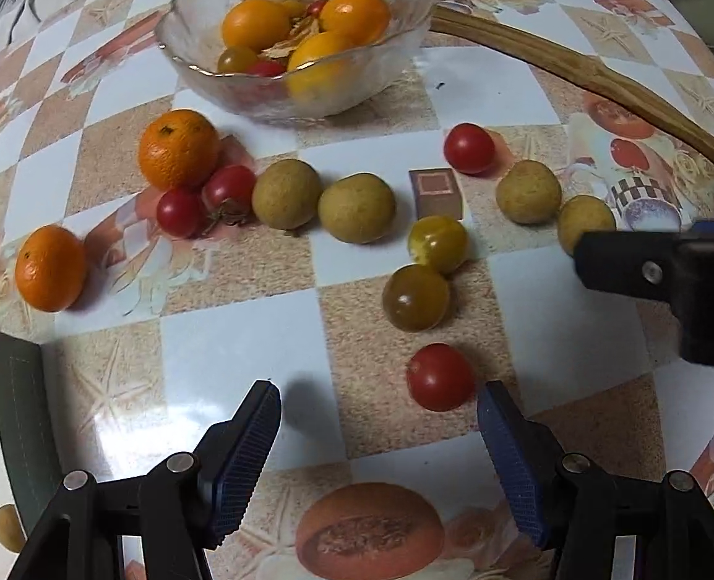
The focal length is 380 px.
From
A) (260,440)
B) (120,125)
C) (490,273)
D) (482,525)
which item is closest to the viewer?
(260,440)

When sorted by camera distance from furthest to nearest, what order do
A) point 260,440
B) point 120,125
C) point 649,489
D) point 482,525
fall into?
point 120,125, point 482,525, point 260,440, point 649,489

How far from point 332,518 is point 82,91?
0.948ft

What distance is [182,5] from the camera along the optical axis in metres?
0.135

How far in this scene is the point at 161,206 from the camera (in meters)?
0.136

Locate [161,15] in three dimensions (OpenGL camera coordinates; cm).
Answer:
(-15.0, 20.3, -20.2)

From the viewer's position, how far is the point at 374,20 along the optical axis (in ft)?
0.482

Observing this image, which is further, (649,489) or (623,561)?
(623,561)

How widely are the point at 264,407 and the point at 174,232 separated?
0.272 feet

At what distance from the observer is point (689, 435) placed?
115 millimetres

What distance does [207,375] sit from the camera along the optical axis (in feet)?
0.437

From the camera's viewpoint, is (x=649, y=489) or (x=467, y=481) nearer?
(x=649, y=489)

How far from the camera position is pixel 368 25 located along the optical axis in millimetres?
147

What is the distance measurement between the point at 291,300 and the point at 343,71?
0.086 metres

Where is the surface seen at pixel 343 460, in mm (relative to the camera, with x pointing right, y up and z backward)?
(-5, -59, -123)

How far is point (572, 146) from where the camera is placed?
0.157 metres

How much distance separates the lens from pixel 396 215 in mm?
148

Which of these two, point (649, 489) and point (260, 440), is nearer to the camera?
point (649, 489)

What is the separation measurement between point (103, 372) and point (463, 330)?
0.488 ft

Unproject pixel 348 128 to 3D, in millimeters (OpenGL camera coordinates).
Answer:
(-5, 72, -161)

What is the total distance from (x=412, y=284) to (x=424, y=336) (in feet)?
0.081

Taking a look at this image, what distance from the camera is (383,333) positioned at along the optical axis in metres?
0.135

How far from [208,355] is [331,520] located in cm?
7.5
